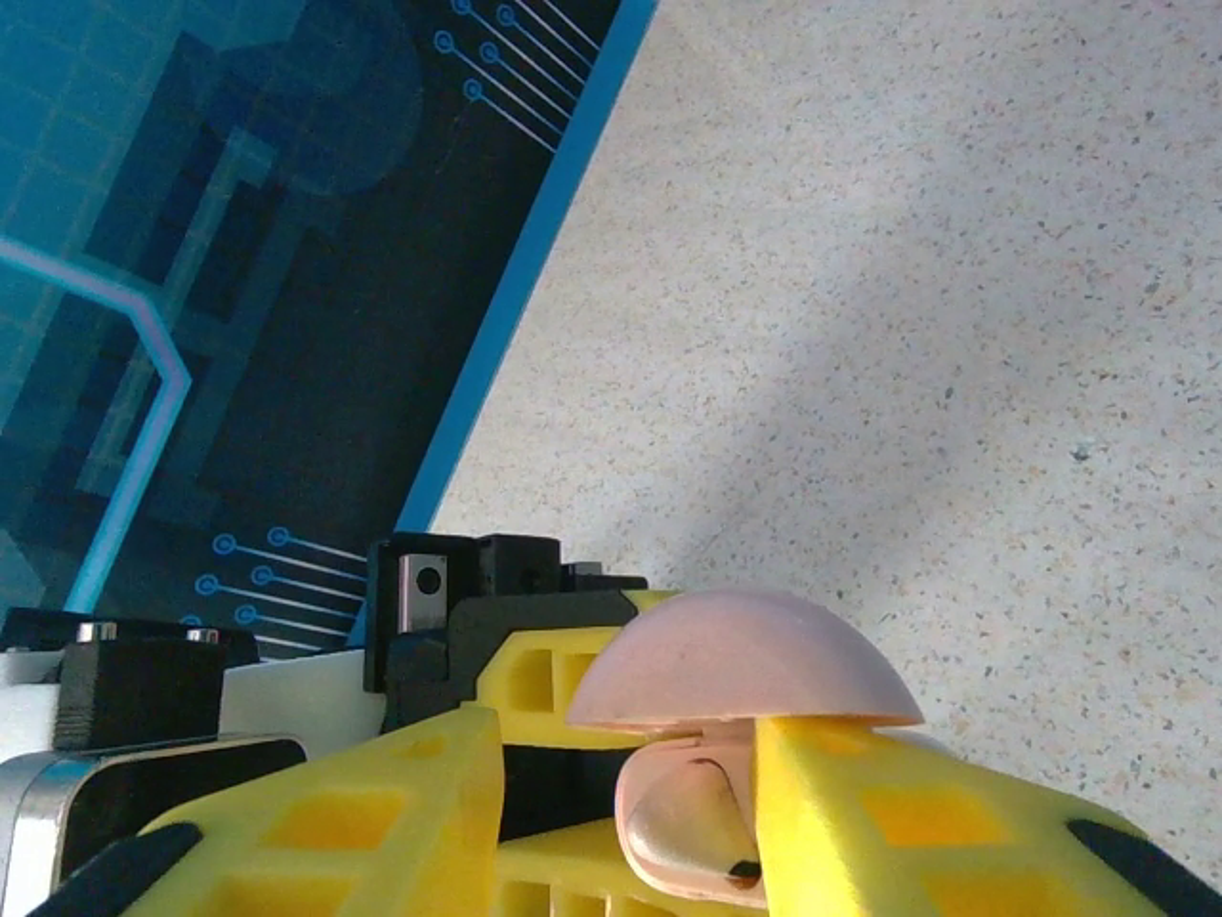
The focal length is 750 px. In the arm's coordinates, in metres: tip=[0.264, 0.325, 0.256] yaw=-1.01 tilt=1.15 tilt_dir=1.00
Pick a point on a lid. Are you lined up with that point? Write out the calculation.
Lid: at (745, 669)
Going straight down, the gripper lands at: (660, 750)
Error right in the image ≈ 0.017 m
Error up in the image ≈ 0.007 m
Image right, in the arm's axes = (cos(yaw), sin(yaw)) = (cos(-1.01), sin(-1.01)) = (0.532, -0.847)
Image up, in the arm's axes = (-sin(yaw), cos(yaw)) = (0.847, 0.532)
Move = error right × image right + error up × image up = 0.017 × (0.532, -0.847) + 0.007 × (0.847, 0.532) = (0.015, -0.011) m
New position = tip + move = (0.264, 0.325) + (0.015, -0.011) = (0.279, 0.314) m
Length of the move = √(0.015² + (-0.011)²) = 0.019 m
Lined up (within 0.02 m)? 0.019 < 0.02, so yes
